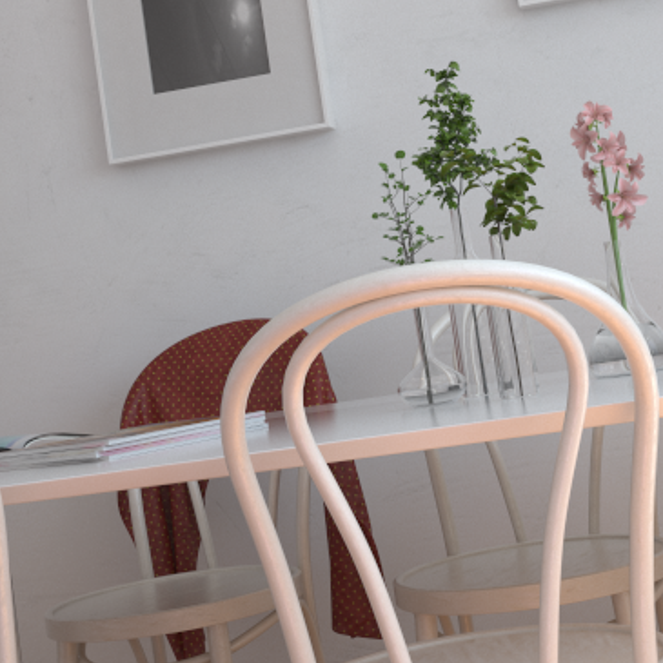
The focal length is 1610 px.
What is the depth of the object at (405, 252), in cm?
195.0
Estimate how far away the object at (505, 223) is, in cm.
183.0
